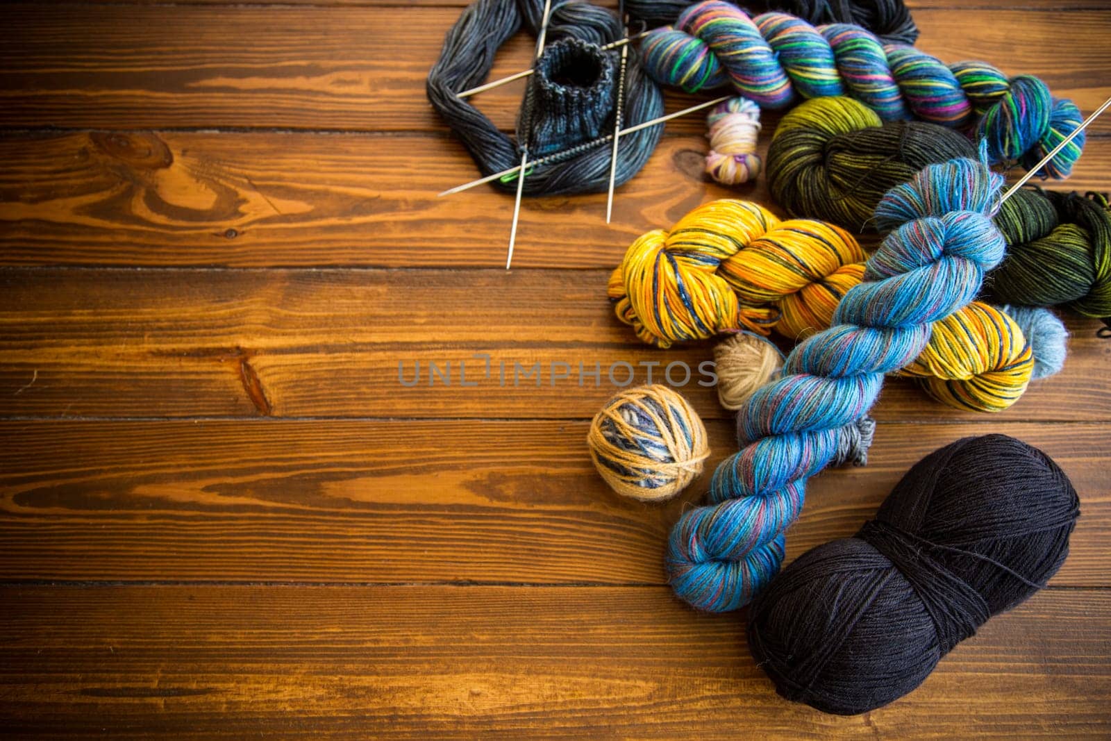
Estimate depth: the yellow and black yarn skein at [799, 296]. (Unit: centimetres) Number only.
51

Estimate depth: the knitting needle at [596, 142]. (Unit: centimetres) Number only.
58

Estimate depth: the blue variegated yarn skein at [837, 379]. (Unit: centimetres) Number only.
45

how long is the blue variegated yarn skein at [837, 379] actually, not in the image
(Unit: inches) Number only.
11

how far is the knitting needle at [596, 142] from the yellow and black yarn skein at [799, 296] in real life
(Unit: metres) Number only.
0.17

